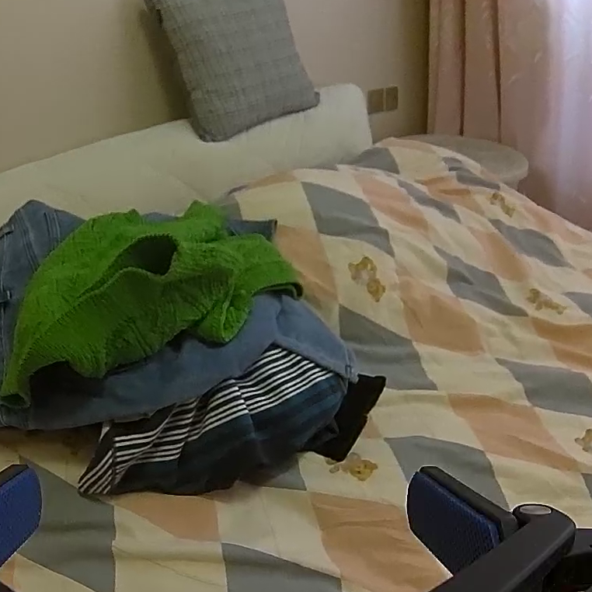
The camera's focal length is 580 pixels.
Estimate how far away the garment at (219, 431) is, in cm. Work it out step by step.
Real size ≈ 35.2 cm
Edges: (84, 494), (340, 376)
Size in pixels = √((340 - 84)² + (494 - 376)²) = 282 px
Depth = focal length × real size / size in pixels = 580 × 35.2 / 282 = 72.4 cm
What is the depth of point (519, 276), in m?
0.986
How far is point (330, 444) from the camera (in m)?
0.724
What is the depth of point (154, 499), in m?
0.647
